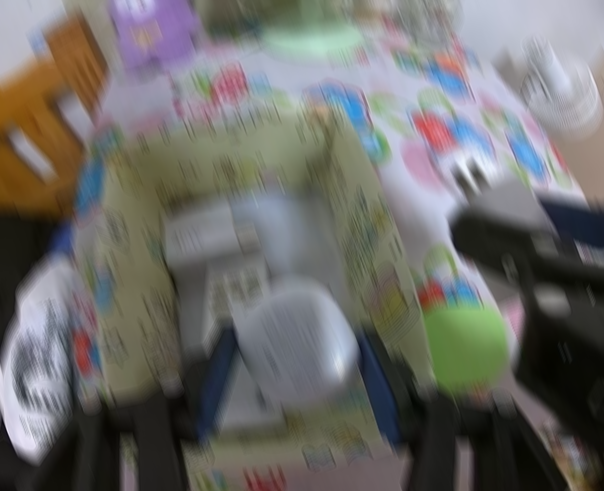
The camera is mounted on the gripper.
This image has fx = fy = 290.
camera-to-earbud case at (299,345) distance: 4.0 in
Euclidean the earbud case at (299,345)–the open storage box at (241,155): 5.6 in
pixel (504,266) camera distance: 2.8 in
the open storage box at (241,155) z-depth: 7.6 in
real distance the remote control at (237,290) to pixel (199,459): 4.4 in
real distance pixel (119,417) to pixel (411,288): 4.9 in
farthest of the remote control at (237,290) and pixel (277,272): pixel (277,272)
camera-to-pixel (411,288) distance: 4.9 in
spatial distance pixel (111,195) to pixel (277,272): 5.2 in
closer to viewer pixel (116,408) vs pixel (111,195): pixel (116,408)
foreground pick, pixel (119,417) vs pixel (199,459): pixel (119,417)
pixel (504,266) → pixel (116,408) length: 4.9 in
